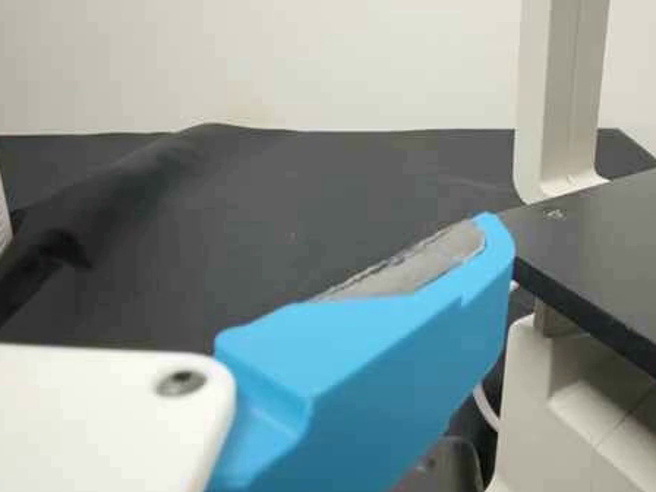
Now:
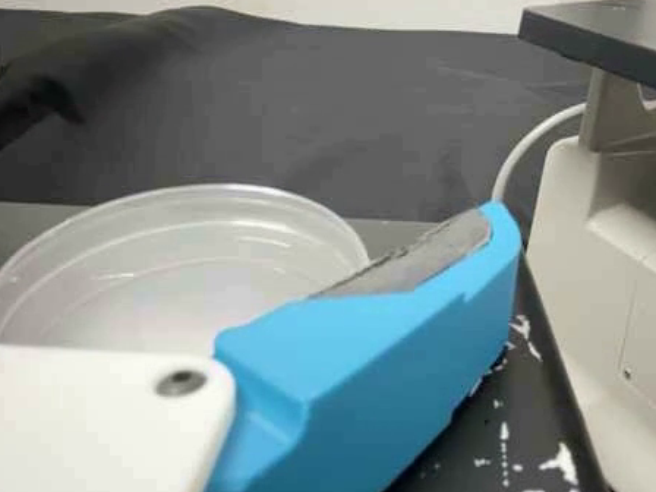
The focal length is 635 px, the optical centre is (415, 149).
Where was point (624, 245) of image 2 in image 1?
[582, 427]
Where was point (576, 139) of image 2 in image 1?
[531, 322]
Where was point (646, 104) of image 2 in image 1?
hidden
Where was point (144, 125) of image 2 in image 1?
[149, 266]
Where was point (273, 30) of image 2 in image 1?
[272, 144]
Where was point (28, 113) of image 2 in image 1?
[41, 268]
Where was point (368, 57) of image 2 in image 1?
[363, 169]
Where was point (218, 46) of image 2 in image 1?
[221, 167]
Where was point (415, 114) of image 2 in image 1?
[407, 233]
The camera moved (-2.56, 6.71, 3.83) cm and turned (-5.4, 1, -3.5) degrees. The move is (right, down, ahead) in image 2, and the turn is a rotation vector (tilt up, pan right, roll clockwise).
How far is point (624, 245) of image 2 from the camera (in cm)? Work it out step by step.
Same point in image 1: (582, 427)
Lens distortion: small
Corrected for the turn = (582, 427) rotated by (5.4, -1, 3.5) degrees = (550, 366)
Disparity in y = 366 − 245 = 121 px
Pixels from centre = 366 − 149 = 217 px
Depth = (focal length × move down − pixels from centre × move ahead) ÷ disparity = (635 × 6.71 − 217 × 3.83) ÷ 121 = (4260.85 − 831.11) ÷ 121 = 3429.74 ÷ 121 = 28.3 cm
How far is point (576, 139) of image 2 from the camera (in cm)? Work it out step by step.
Same point in image 1: (531, 322)
Lens distortion: small
Corrected for the turn = (531, 322) rotated by (5.4, -1, 3.5) degrees = (509, 265)
Disparity in y = 265 − 139 = 126 px
Pixels from centre = 265 − 149 = 116 px
Depth = (focal length × move down − pixels from centre × move ahead) ÷ disparity = (635 × 6.71 − 116 × 3.83) ÷ 126 = (4260.85 − 444.28) ÷ 126 = 3816.57 ÷ 126 = 30.3 cm
